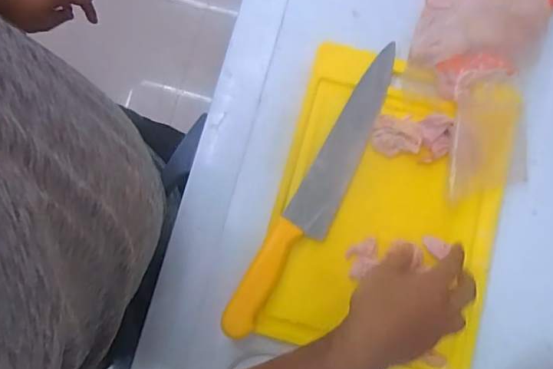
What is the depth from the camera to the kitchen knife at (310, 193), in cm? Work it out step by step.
Opposite edges: (394, 48), (226, 336)
Actual size across the line of sight ~ 36.9 cm
Size in pixels = sqrt((394 - 226)**2 + (336 - 48)**2) = 333 px
Focal length ~ 470 px
Depth = focal length * actual size / size in pixels = 470 * 36.9 / 333 = 52.1 cm
